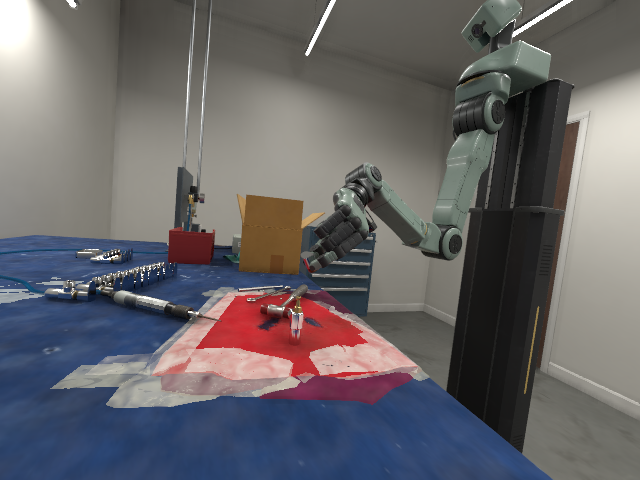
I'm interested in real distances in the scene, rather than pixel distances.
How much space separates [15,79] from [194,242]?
3.910 ft

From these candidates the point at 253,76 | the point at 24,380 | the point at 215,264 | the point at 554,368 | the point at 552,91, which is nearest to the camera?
the point at 24,380

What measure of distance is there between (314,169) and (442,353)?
2133mm

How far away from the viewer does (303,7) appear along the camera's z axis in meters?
2.223

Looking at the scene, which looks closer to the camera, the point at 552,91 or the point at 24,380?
the point at 24,380

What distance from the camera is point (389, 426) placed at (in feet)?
0.928

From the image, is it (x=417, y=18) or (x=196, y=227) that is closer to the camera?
(x=196, y=227)

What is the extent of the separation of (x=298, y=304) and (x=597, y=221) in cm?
251.2

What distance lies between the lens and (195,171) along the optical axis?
2466 millimetres

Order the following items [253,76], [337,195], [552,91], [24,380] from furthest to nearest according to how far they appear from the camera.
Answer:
[253,76] > [552,91] > [337,195] > [24,380]

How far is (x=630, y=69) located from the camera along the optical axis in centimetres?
179.4

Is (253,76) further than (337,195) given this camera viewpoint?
Yes

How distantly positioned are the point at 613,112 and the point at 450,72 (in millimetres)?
1552

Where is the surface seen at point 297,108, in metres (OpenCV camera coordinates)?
(-0.230, -1.345, 2.711)

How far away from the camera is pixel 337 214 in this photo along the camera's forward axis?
1.481 feet

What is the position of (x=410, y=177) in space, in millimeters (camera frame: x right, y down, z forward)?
(1102, -761, 3226)

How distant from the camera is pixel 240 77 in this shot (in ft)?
8.242

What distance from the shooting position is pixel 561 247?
6.833 feet

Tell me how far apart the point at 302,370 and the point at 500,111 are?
88.5cm

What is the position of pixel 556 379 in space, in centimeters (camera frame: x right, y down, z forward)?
(182.1, 107.4, 204.0)

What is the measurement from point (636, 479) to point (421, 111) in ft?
10.841

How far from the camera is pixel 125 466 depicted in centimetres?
21.2

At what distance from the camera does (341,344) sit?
0.452 m
